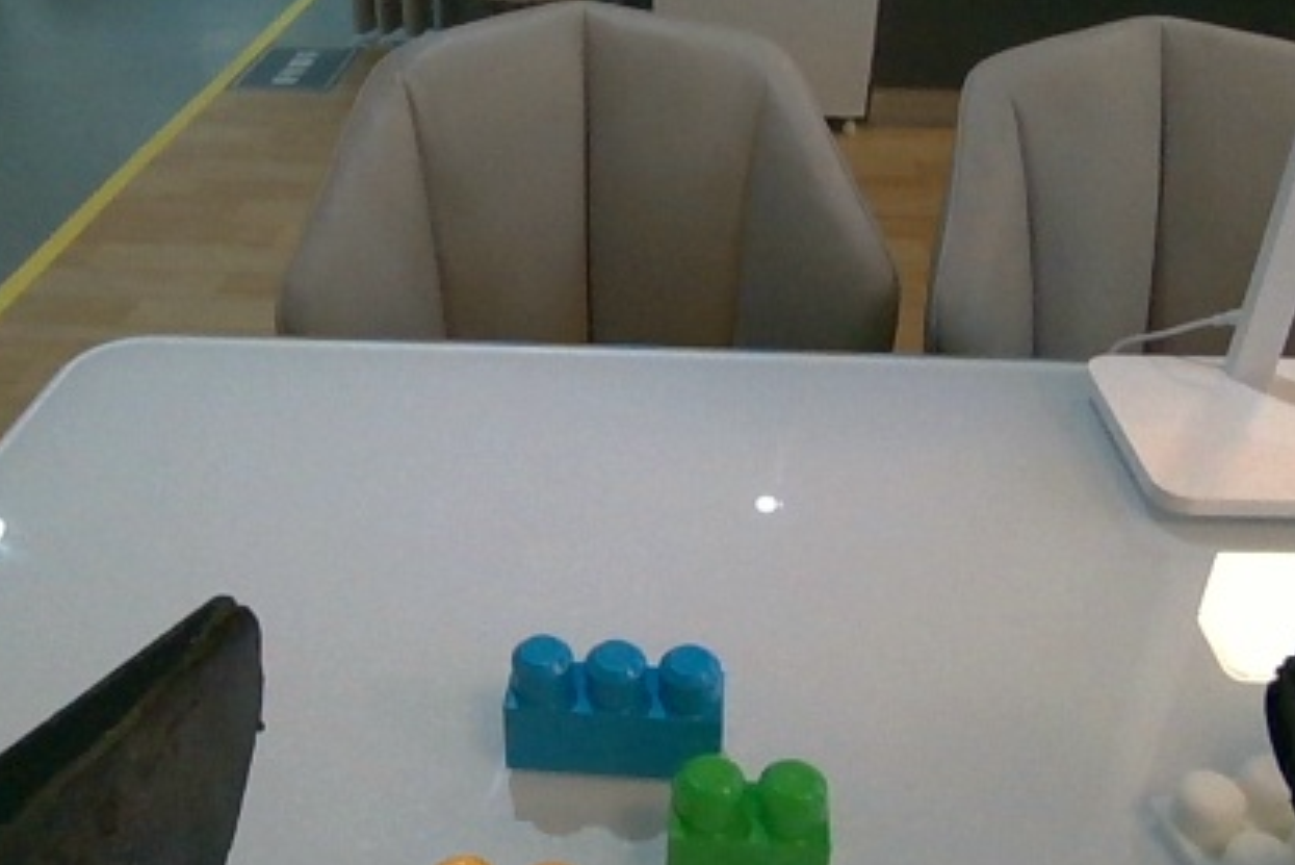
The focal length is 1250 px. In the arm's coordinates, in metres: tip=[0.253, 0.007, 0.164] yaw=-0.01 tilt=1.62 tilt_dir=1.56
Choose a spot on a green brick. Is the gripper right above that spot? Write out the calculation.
Green brick: pixel (747, 829)
Where the gripper would land: below the picture
Gap right in the picture: about 0.035 m
Gap up in the picture: about 0.263 m
Picture right, in the arm's axes = (cos(yaw), sin(yaw)) = (cos(-0.01), sin(-0.01)) = (1.000, -0.010)
Picture up, in the arm's axes = (-sin(yaw), cos(yaw)) = (0.010, 1.000)
Move = gap right * picture right + gap up * picture up = 0.035 * (1.000, -0.010) + 0.263 * (0.010, 1.000) = (0.038, 0.263) m
New position = tip + move = (0.253, 0.007) + (0.038, 0.263) = (0.291, 0.270) m
Length of the move = sqrt(0.038^2 + 0.263^2) = 0.266 m
Lined up (within 0.02 m)? 0.266 >= 0.02, so no
